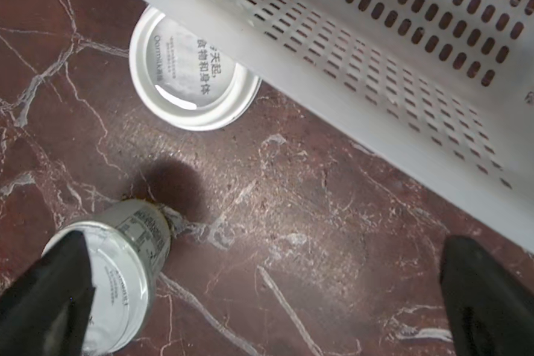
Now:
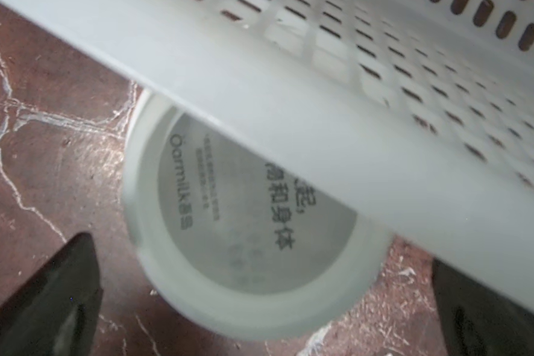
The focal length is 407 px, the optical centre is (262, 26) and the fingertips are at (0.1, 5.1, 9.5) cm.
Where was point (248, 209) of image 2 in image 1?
[188, 64]
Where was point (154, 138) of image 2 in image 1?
[144, 35]
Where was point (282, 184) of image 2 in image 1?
[204, 50]
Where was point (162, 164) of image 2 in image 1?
[148, 48]
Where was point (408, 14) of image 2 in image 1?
out of view
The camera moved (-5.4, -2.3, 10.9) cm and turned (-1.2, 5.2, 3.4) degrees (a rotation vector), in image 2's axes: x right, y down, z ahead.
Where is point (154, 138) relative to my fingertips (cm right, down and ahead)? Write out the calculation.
In image 1: (144, 35)
Lens distortion: small
Corrected for the turn = (144, 35) rotated by (1.2, -5.2, -3.4) degrees = (103, 35)
Shift in y = 35 - 138 = -103 px
Pixels from centre = 35 - 26 = 9 px
Depth = (focal length * move down - pixels from centre * move ahead) / shift = (407 * (-2.3) - 9 * 10.9) / (-103) = (-936.1 - 98.1) / (-103) = -1034.2 / (-103) = 10.0 cm
Right of the camera ≈ -2.7 cm
Down from the camera ≈ 2.6 cm
From the fingertips = (right, down, depth) - fingertips = (-2.7, 2.6, 10.0) - (0.1, 5.1, 9.5) = (-2.8, -2.5, 0.5) cm
If I closed now, would that point be between the fingertips? no
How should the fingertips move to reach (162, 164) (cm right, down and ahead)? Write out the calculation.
In image 1: (148, 48)
Lens distortion: small
Corrected for the turn = (148, 48) rotated by (1.2, -5.2, -3.4) degrees = (108, 48)
Shift in y = 48 - 164 = -116 px
Pixels from centre = 48 - 26 = 22 px
Depth = (focal length * move down - pixels from centre * move ahead) / shift = (407 * (-2.3) - 22 * 10.9) / (-116) = (-936.1 - 239.8) / (-116) = -1175.9 / (-116) = 10.1 cm
Right of the camera ≈ -2.5 cm
Down from the camera ≈ 3.2 cm
From the fingertips = (right, down, depth) - fingertips = (-2.5, 3.2, 10.1) - (0.1, 5.1, 9.5) = (-2.6, -1.9, 0.6) cm
If I closed now, would that point be between the fingertips? maybe
